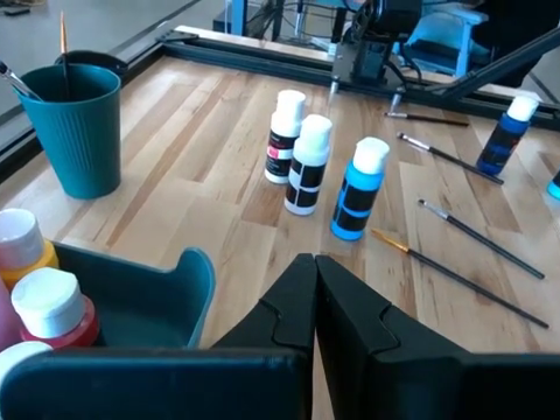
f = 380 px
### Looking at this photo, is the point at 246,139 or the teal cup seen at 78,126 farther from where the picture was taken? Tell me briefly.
The point at 246,139 is farther.

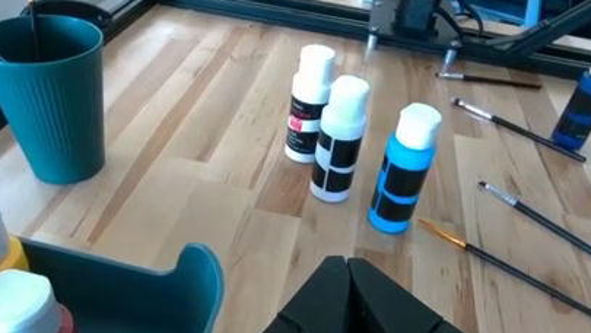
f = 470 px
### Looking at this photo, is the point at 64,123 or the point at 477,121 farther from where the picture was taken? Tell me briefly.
The point at 477,121 is farther.

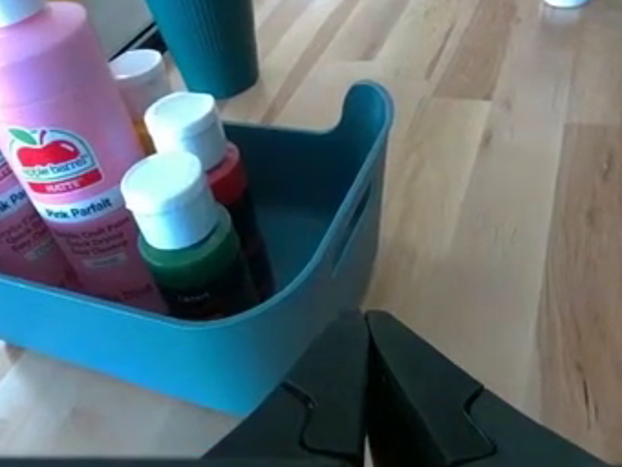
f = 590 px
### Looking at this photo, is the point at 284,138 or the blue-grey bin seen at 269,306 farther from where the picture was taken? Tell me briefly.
The point at 284,138 is farther.

